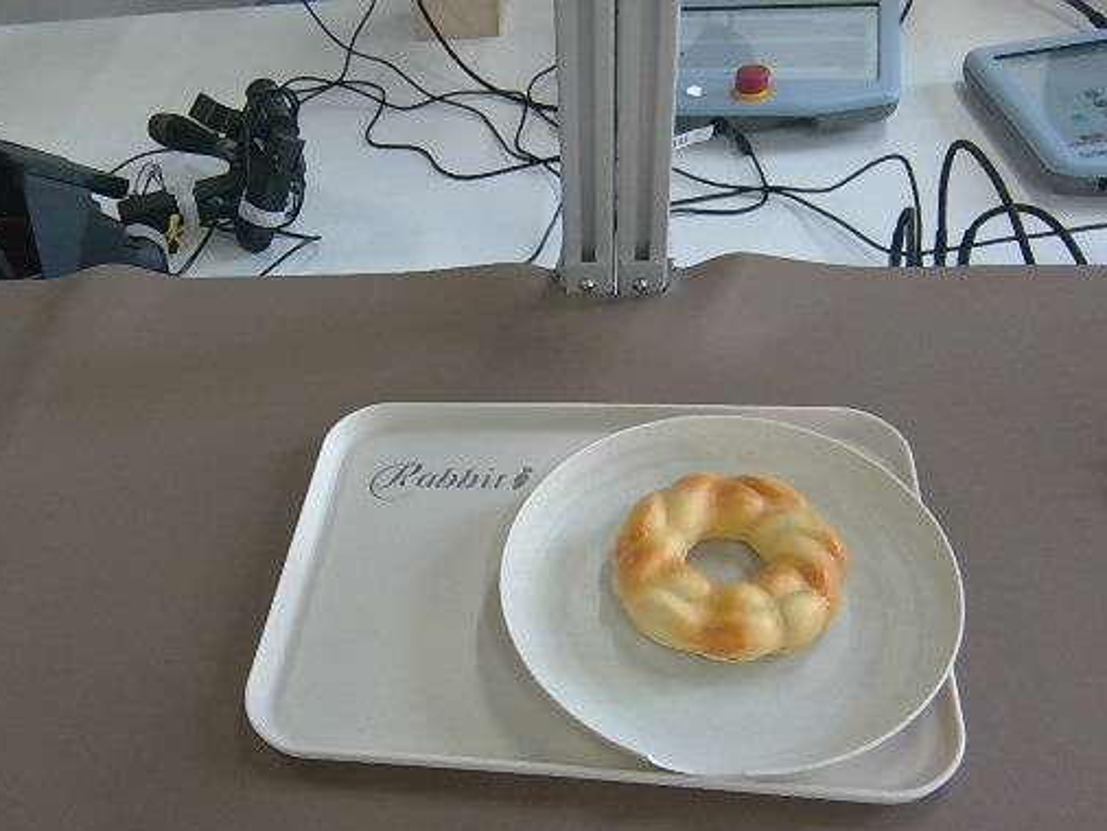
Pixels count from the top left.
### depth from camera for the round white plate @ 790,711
The camera depth at the round white plate @ 790,711 is 16.9 in.

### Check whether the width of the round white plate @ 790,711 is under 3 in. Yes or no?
No

